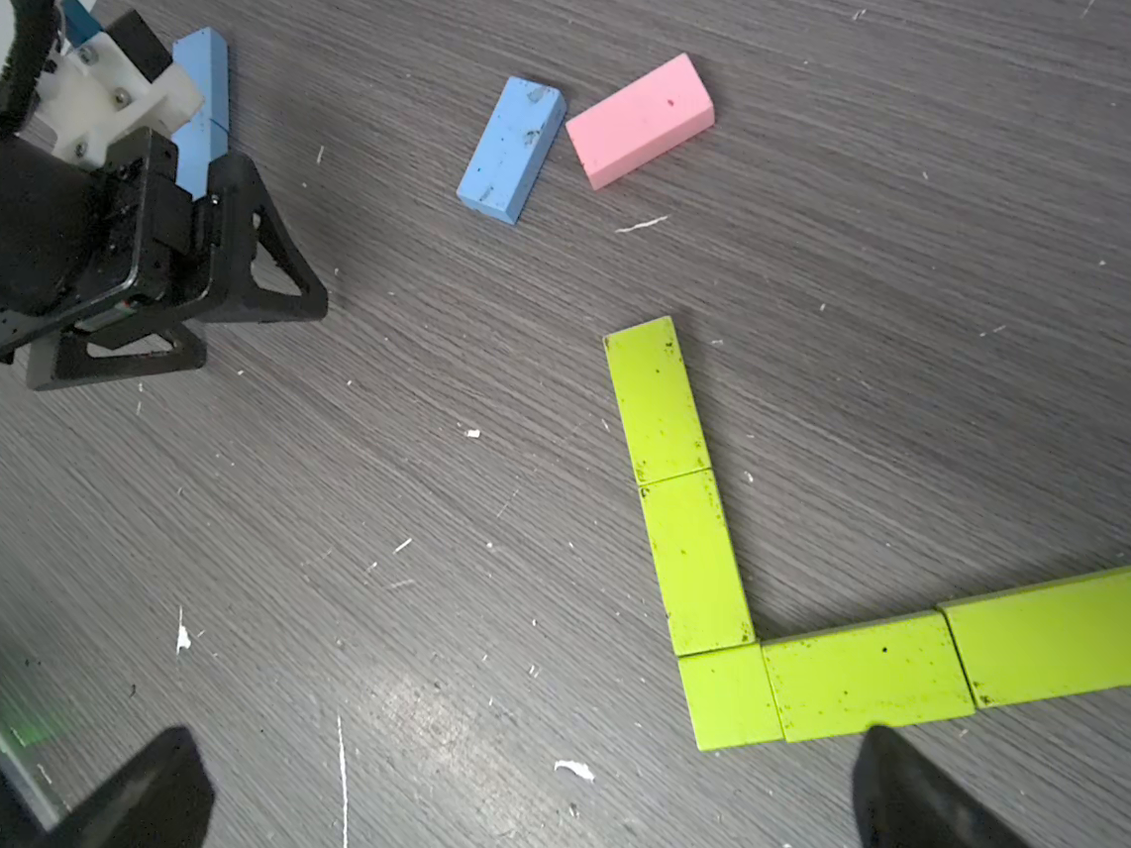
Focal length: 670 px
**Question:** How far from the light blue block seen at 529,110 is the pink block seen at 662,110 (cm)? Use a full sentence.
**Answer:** Going straight from the pink block seen at 662,110 to the light blue block seen at 529,110 covers 6.4 centimetres.

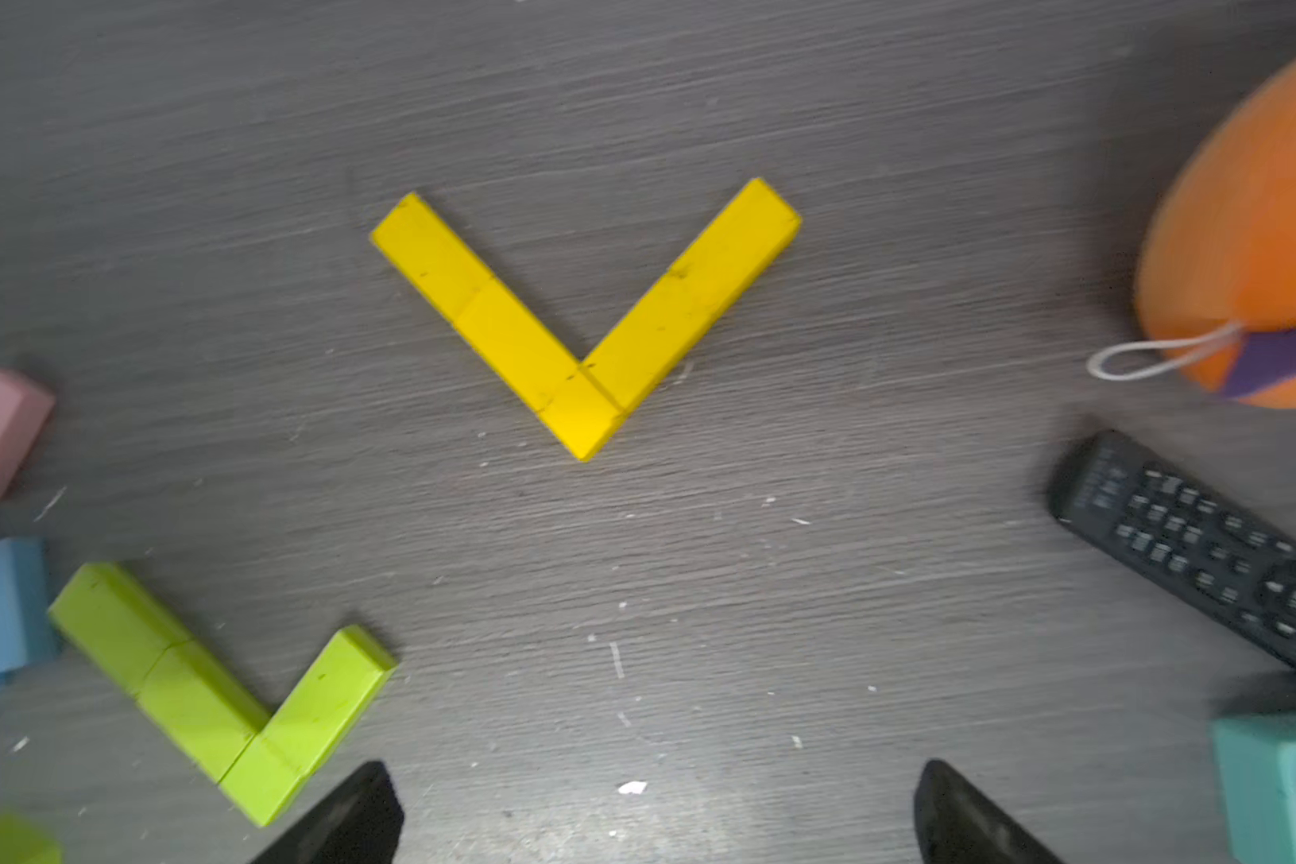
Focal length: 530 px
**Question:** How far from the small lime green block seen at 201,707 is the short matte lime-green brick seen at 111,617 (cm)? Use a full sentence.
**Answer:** Going straight from the short matte lime-green brick seen at 111,617 to the small lime green block seen at 201,707 covers 6.3 centimetres.

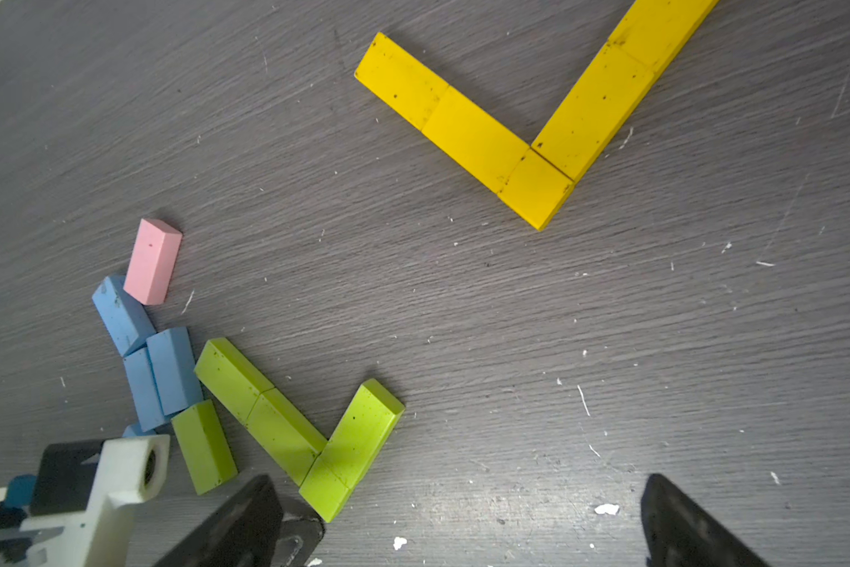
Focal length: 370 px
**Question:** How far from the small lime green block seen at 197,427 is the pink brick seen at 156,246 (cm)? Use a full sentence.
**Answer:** Going straight from the pink brick seen at 156,246 to the small lime green block seen at 197,427 covers 13.8 centimetres.

